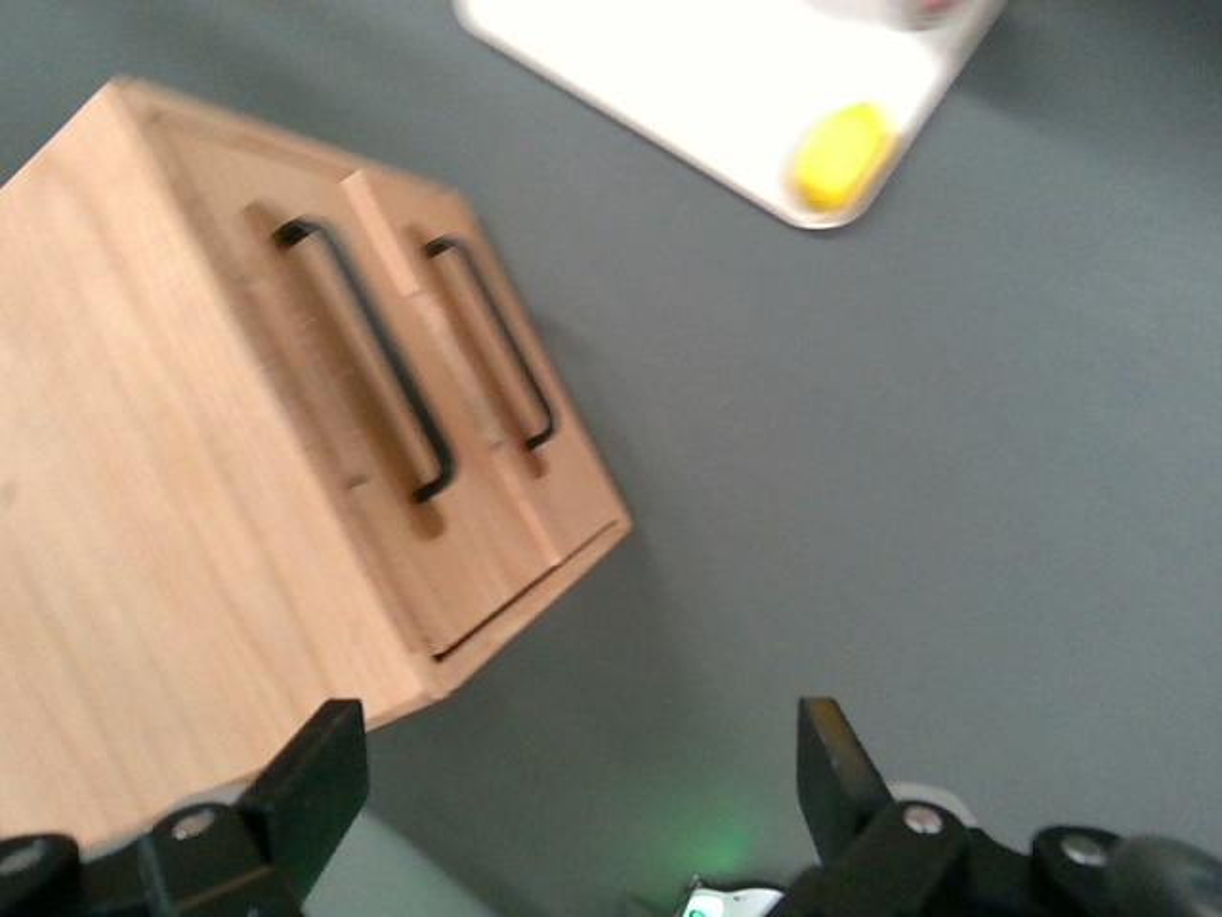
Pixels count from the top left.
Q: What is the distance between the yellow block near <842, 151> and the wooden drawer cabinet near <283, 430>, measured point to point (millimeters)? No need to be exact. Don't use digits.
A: four hundred twenty-one millimetres
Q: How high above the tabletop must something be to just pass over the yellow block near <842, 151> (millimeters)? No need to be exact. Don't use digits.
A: thirty-eight millimetres
